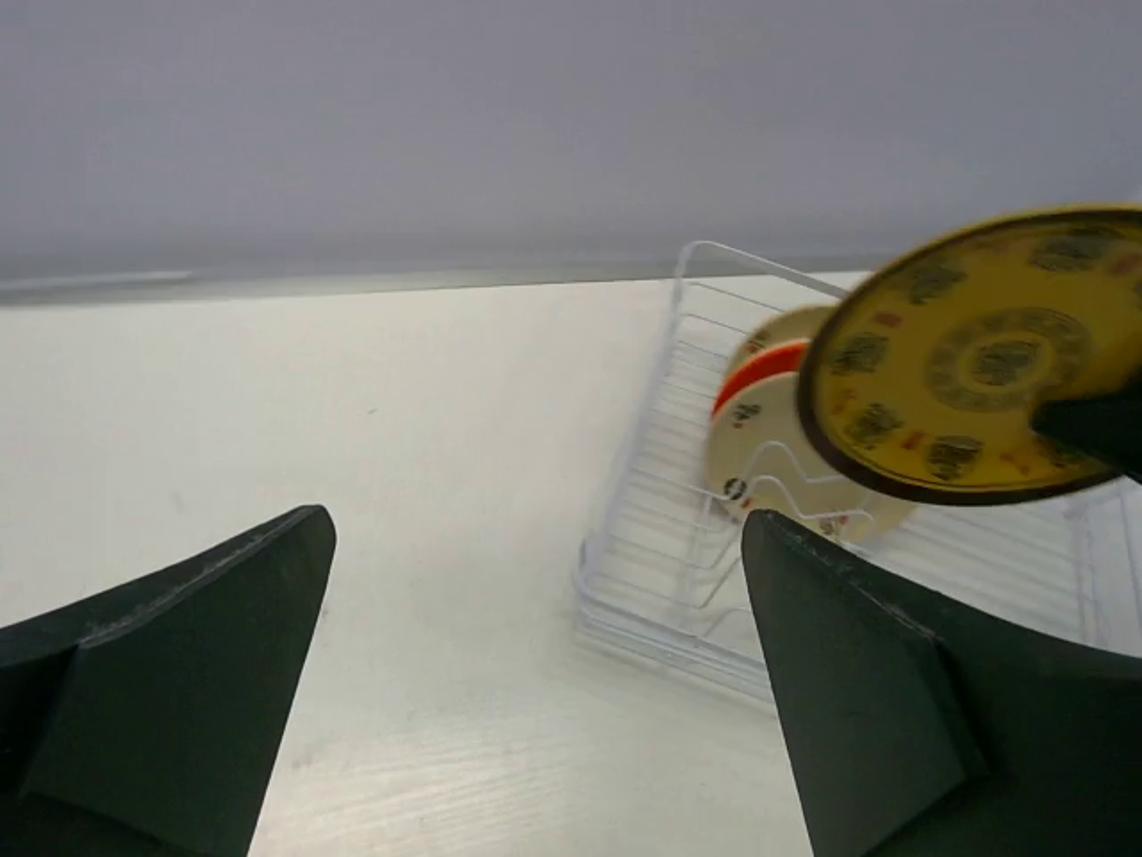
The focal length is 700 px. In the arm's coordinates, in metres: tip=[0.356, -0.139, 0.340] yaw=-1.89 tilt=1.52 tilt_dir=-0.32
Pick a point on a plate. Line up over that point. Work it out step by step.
Plate: pixel (1009, 316)
Where the gripper would land: (485, 793)
Error right in the image: about 0.166 m
Error up in the image: about 0.106 m
Image right, in the arm's axes = (cos(yaw), sin(yaw)) = (cos(-1.89), sin(-1.89)) = (-0.314, -0.949)
Image up, in the arm's axes = (-sin(yaw), cos(yaw)) = (0.949, -0.314)
Move = error right * image right + error up * image up = 0.166 * (-0.314, -0.949) + 0.106 * (0.949, -0.314) = (0.048, -0.191) m
New position = tip + move = (0.356, -0.139) + (0.048, -0.191) = (0.404, -0.330) m
Length of the move = sqrt(0.048^2 + (-0.191)^2) = 0.197 m
Lined up already (within 0.02 m)? 0.197 >= 0.02, so no
